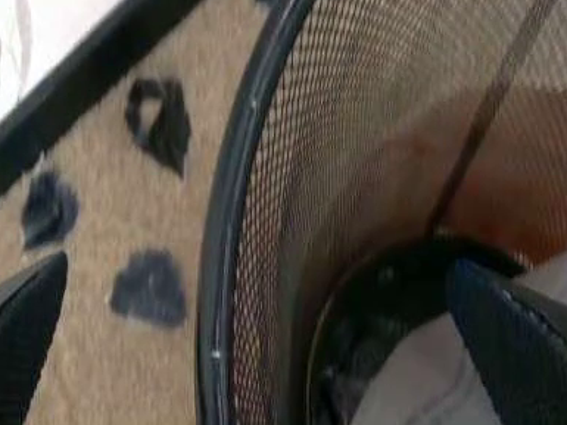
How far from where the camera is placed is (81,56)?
37.9cm

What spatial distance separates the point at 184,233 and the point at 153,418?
0.11 metres

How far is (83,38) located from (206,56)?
10.8cm

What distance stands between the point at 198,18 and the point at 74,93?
122 millimetres

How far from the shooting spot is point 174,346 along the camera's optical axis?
365mm

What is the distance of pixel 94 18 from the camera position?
0.37 m

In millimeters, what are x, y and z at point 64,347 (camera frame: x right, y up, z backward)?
(-179, -82, -364)

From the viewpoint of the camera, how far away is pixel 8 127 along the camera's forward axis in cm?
36.6

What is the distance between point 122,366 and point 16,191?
15.7cm

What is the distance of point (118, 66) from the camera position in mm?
409

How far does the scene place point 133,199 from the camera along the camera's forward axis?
0.40m

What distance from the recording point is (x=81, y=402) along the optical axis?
0.35m

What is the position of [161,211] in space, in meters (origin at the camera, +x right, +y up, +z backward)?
(-0.103, 0.001, -0.394)

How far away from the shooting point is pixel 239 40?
43.4 centimetres

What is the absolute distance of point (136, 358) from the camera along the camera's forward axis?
0.36 m

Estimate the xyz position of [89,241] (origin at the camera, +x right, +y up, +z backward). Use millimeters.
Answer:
(-165, -18, -388)
